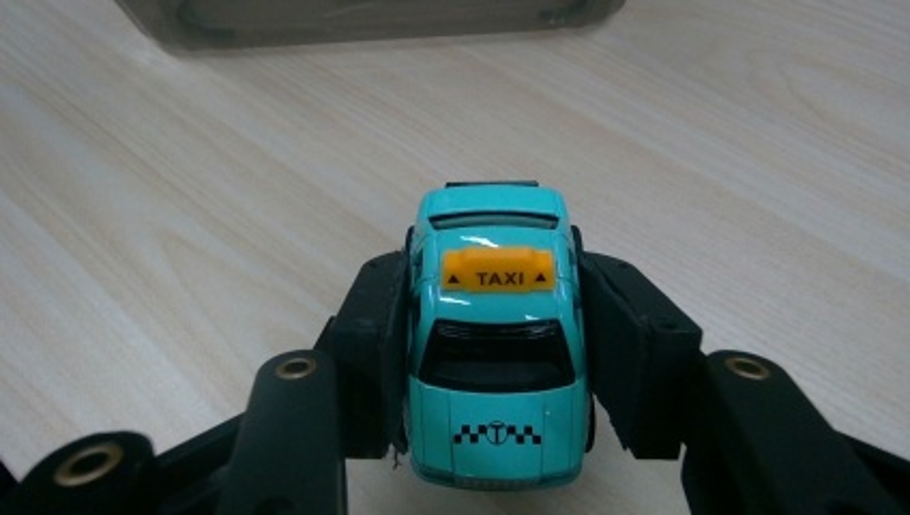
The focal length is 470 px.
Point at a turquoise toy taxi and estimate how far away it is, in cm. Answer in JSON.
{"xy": [494, 344], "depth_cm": 8.3}
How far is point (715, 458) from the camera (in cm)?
6.5
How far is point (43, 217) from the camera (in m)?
0.148
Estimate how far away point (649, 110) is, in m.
0.169
